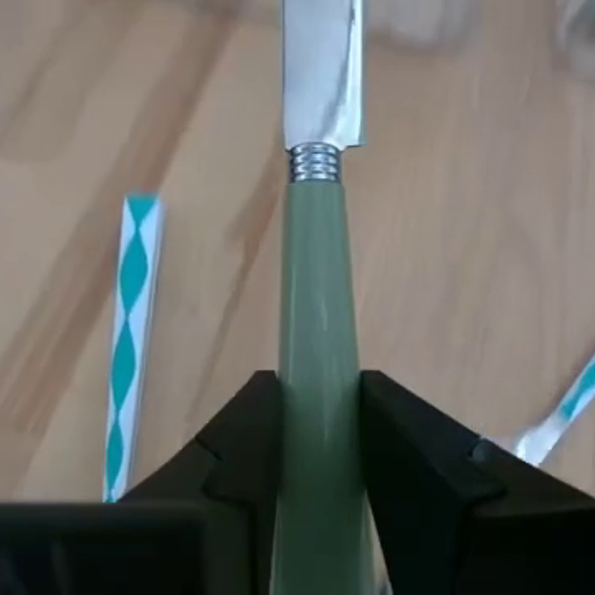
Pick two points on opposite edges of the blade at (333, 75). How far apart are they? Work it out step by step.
Actual size: about 1.5 cm
Endpoints: (283, 75), (362, 75)
Size in the image = 362 - 283 = 79 px
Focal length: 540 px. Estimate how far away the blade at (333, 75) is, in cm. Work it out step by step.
Distance from the camera = focal length * actual size / size in the image = 540 * 1.5 / 79 = 10.3 cm
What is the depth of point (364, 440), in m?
0.096
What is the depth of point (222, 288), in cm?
20.2
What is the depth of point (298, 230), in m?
0.098
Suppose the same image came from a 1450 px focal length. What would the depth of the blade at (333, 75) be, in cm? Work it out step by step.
Distance from the camera = focal length * actual size / size in the image = 1450 * 1.5 / 79 = 27.5 cm
